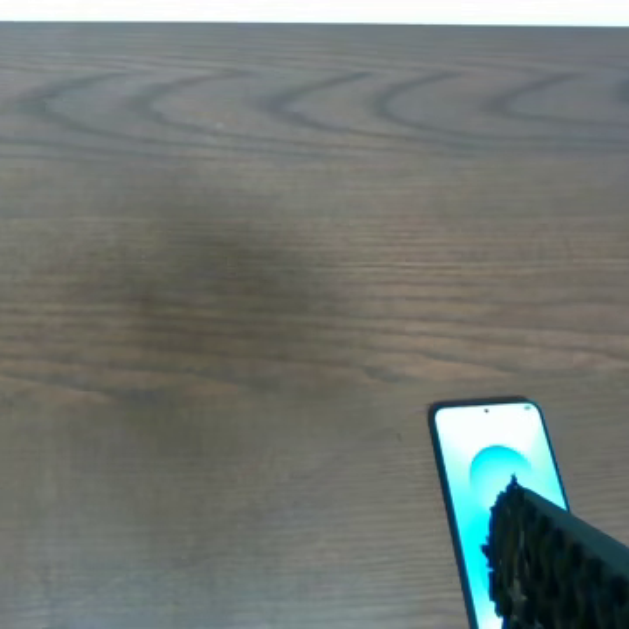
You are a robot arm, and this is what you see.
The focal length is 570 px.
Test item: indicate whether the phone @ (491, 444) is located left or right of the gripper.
Right for the phone @ (491, 444).
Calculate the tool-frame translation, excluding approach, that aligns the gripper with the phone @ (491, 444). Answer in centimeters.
Move 16.0 cm to the right and 16.2 cm down.
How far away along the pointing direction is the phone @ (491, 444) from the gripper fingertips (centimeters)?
Looks like 21.8 cm.
